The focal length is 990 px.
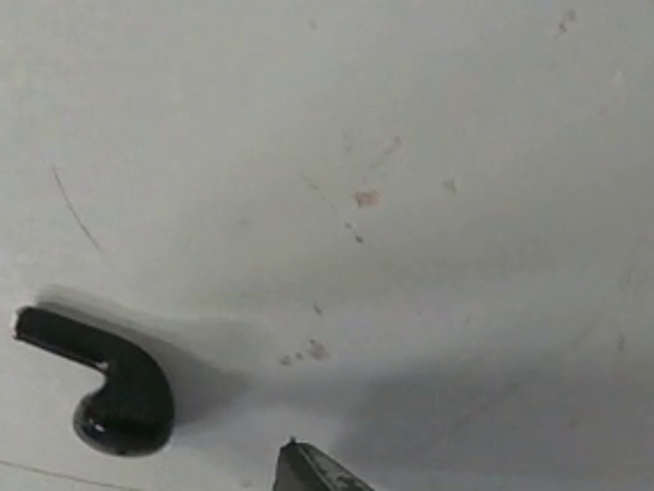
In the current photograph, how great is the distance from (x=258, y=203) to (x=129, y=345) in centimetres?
3.3

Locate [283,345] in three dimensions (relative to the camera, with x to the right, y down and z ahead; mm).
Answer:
(-7, 15, 148)

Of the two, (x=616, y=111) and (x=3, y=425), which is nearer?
(x=616, y=111)

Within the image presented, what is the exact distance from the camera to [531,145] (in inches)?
5.07

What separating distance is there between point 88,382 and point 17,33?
5.7 centimetres

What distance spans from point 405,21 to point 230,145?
2.8 cm

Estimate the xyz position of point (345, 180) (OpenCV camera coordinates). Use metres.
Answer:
(0.002, -0.008, 0.136)

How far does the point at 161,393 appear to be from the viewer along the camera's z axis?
0.505 ft

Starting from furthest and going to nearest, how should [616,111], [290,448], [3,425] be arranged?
[3,425]
[290,448]
[616,111]

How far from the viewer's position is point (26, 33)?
139mm

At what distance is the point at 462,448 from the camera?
14.7 cm

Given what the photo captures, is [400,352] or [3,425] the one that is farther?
[3,425]

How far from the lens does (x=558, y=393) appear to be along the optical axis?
14.0cm

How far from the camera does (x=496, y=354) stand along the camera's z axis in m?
0.140

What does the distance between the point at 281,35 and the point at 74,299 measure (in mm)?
54

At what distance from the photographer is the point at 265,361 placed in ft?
0.491

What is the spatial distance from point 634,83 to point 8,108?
0.084 m

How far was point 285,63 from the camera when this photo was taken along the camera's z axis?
132 millimetres

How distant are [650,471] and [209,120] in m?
0.076

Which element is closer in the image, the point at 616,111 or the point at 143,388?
the point at 616,111

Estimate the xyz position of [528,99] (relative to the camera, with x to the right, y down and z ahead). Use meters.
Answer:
(0.023, -0.017, 0.127)

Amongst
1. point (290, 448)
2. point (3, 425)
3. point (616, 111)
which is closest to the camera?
point (616, 111)

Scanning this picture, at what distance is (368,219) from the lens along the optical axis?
0.137 m
